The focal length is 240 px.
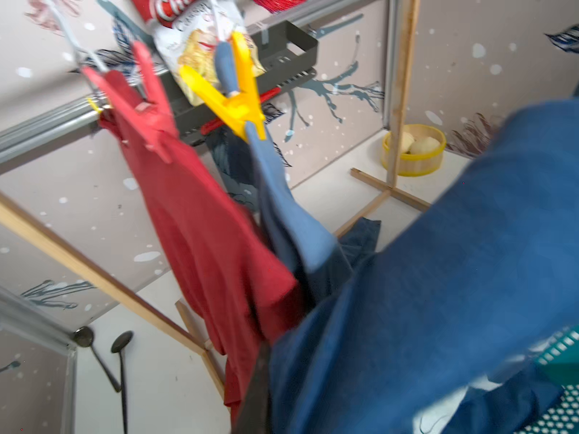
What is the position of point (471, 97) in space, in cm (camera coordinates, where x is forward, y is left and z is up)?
(71.6, -50.5, 31.4)

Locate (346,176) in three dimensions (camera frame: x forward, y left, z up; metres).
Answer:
(0.787, -0.178, 0.122)

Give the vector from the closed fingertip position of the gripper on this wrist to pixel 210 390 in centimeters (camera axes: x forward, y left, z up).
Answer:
(35.6, 14.3, -25.4)

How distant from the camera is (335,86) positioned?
2.569 feet

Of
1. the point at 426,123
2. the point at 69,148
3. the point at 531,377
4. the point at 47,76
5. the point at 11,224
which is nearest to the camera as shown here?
the point at 11,224

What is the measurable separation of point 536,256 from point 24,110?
642mm

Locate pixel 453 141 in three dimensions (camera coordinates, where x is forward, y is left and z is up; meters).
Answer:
(0.820, -0.522, 0.227)

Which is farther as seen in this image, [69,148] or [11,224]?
[69,148]

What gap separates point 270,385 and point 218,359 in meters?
0.486

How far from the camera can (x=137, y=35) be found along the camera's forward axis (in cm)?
43.9

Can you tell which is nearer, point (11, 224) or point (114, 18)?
point (11, 224)

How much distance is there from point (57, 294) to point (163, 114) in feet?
2.340

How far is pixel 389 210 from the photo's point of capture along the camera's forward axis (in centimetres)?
65.8

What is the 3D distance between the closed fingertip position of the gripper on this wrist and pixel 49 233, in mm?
280

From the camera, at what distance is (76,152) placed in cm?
46.2

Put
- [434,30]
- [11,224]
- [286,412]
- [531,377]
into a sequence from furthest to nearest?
[434,30], [531,377], [11,224], [286,412]

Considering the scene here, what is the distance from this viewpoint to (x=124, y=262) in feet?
2.056

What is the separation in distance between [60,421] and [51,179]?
48.4 cm

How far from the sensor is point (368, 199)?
2.296 feet

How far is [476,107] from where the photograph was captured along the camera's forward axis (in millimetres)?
720

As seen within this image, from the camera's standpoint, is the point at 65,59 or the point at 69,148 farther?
the point at 69,148

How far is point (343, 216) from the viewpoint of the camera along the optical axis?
67.7 centimetres

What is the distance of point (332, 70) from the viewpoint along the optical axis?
748mm

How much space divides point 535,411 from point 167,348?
0.607 metres

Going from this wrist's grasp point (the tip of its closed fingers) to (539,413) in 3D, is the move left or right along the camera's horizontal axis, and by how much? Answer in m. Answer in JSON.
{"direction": "right", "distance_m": 0.315}

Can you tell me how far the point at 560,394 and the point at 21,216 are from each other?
0.645 metres

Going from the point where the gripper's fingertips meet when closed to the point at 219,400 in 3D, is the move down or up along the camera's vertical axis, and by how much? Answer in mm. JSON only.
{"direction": "down", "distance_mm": 261}
